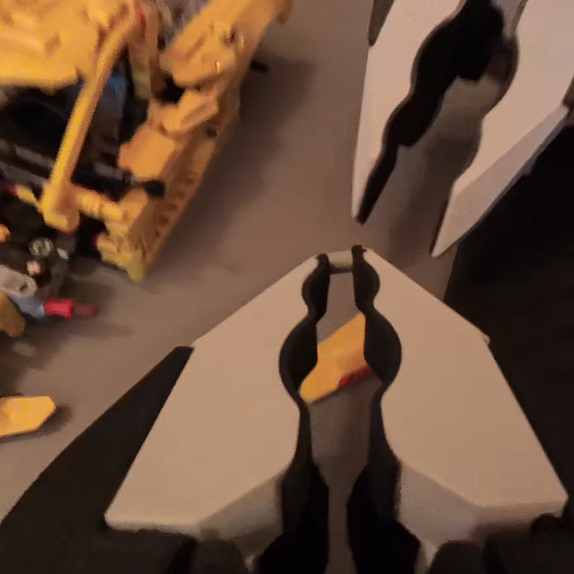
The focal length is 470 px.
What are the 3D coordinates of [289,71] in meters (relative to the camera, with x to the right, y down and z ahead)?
(0.005, -0.125, 0.280)

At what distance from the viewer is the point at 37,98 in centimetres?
18.4

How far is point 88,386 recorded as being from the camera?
182mm

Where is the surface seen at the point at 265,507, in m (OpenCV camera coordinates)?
(-0.002, 0.032, 0.067)

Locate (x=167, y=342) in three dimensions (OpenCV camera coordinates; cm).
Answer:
(-4.5, 2.2, 19.3)

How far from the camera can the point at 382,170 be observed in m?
0.178

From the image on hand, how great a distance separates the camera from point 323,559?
0.158m

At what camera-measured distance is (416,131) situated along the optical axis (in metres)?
0.209

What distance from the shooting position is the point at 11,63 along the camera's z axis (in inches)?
6.34

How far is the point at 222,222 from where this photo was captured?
0.734 feet

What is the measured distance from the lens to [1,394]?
0.585 ft

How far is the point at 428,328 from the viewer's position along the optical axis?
9.7 cm
